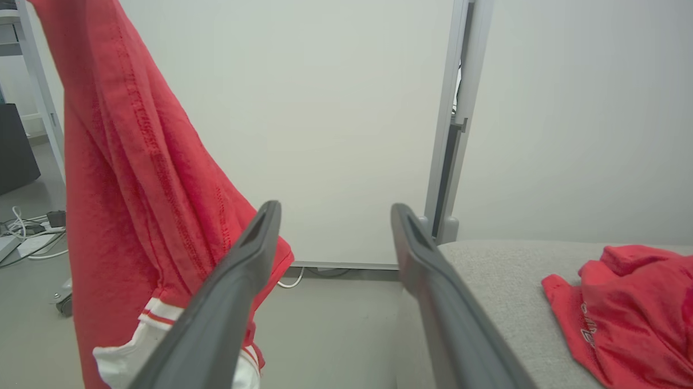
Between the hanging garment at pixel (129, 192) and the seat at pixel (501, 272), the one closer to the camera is the hanging garment.
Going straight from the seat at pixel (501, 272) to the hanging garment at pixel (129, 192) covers 409 mm.
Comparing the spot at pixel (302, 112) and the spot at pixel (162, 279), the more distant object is the spot at pixel (302, 112).
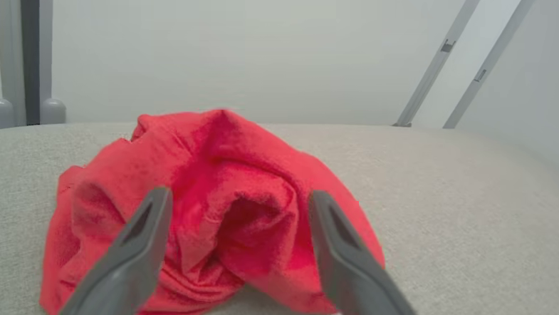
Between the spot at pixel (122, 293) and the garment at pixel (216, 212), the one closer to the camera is the spot at pixel (122, 293).
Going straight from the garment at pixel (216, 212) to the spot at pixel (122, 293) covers 92 mm.
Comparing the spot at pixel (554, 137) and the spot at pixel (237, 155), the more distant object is the spot at pixel (554, 137).
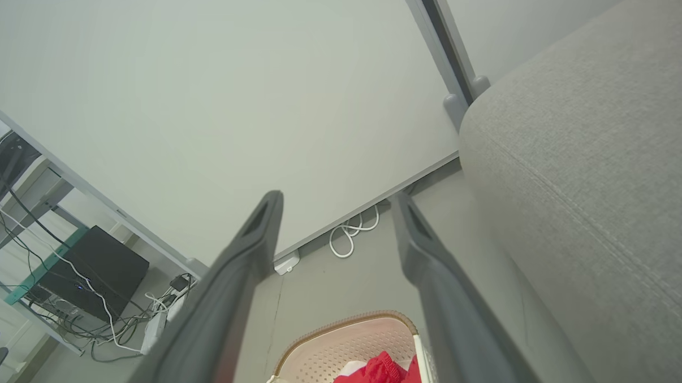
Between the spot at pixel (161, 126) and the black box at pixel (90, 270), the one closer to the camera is the spot at pixel (161, 126).
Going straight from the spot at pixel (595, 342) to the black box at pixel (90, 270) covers 2197 mm.
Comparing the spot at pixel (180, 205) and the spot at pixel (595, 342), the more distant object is the spot at pixel (180, 205).
